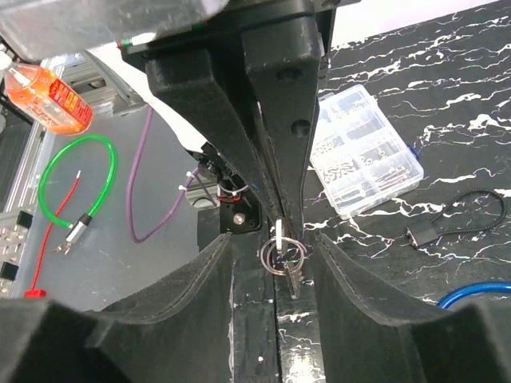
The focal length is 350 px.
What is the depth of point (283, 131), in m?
0.14
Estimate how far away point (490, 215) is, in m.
0.47
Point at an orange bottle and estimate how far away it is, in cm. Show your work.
Location: (39, 92)
Edges: (25, 112), (53, 73)
Size in pixels = √((53 - 25)² + (112 - 73)²) = 48 px
Real size ≈ 9.9 cm
Distance from the camera = focal length · real size / size in pixels = 350 · 9.9 / 48 = 72.2 cm
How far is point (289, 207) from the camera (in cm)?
17.1
